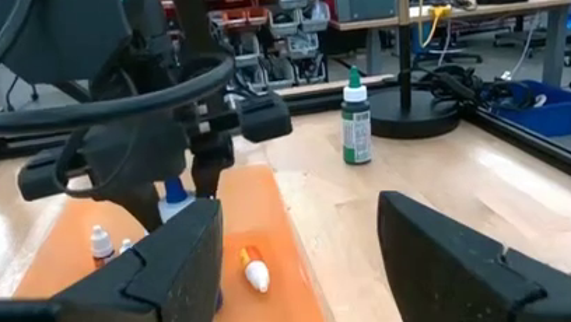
Operator: From this vantage point, how far off is point (144, 132)?
Robot: 0.231 m
Operator: How much depth separates point (115, 37) from point (535, 86)?
Robot: 2.596 m
Operator: What distance is point (311, 28) from the camera at?
Robot: 2.299 m
Operator: What distance separates point (470, 144) from the camera?
Robot: 0.599 m
